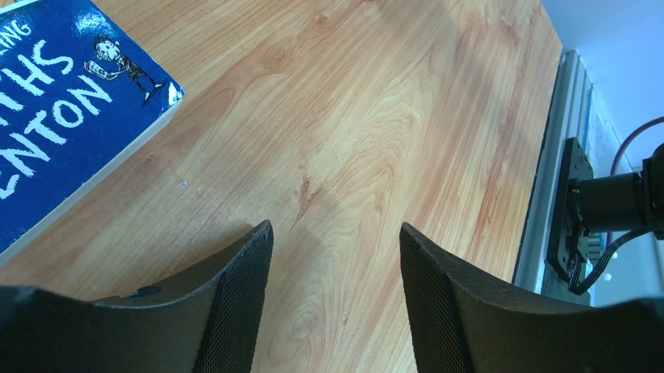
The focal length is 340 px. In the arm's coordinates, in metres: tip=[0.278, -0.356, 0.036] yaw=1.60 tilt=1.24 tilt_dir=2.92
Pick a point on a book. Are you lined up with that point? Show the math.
Book: at (91, 97)
Going straight down, the gripper lands at: (303, 238)
Gap right in the picture ≈ -0.094 m
Gap up in the picture ≈ 0.030 m
Picture right, in the arm's axes = (cos(yaw), sin(yaw)) = (cos(1.60), sin(1.60)) = (-0.029, 1.000)
Picture up, in the arm's axes = (-sin(yaw), cos(yaw)) = (-1.000, -0.029)
Move = gap right × picture right + gap up × picture up = -0.094 × (-0.029, 1.000) + 0.030 × (-1.000, -0.029) = (-0.027, -0.095) m
New position = tip + move = (0.278, -0.356) + (-0.027, -0.095) = (0.251, -0.451) m
Length of the move = √((-0.027)² + (-0.095)²) = 0.099 m
Lined up (within 0.02 m)? 0.099 ≥ 0.02, so no
